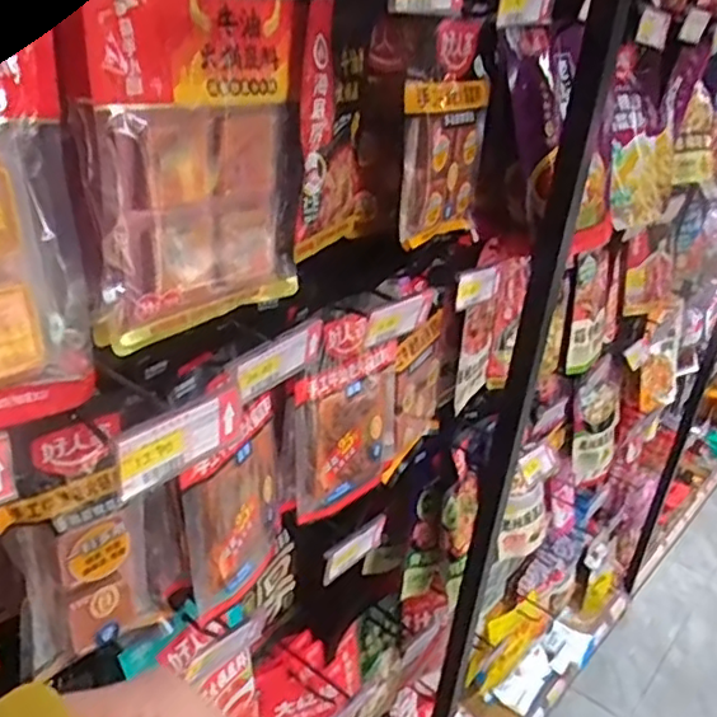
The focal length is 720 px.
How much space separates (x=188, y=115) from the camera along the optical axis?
499 millimetres

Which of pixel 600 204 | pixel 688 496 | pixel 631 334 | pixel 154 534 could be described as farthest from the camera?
pixel 688 496

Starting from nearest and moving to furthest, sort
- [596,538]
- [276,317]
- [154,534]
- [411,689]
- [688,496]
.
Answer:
[154,534]
[276,317]
[411,689]
[596,538]
[688,496]

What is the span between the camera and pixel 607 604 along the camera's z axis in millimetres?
2041

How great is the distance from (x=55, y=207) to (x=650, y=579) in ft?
7.612

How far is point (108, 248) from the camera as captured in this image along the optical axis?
1.602 ft

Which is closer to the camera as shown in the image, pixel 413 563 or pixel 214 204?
pixel 214 204

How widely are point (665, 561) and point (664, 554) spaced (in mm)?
29

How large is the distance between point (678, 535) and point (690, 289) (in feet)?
3.365

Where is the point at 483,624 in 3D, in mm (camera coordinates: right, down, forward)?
(273, 581, 1556)

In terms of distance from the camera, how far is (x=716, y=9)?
111.1 cm

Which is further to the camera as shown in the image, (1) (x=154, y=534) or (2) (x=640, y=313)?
(2) (x=640, y=313)

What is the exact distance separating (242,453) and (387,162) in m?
0.341

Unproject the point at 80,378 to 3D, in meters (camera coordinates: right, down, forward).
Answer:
(-0.184, 0.013, 0.473)

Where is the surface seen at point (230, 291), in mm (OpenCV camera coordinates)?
(-106, -55, 592)

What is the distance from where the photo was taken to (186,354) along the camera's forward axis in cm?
63.5

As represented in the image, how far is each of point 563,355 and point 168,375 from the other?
80.9 cm

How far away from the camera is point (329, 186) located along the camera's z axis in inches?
25.85

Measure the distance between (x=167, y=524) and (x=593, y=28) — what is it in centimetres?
63.6

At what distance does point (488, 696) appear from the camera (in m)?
1.732

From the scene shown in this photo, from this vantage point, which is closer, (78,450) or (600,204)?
(78,450)

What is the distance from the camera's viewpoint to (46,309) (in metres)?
0.435

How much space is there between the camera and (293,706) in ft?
3.329
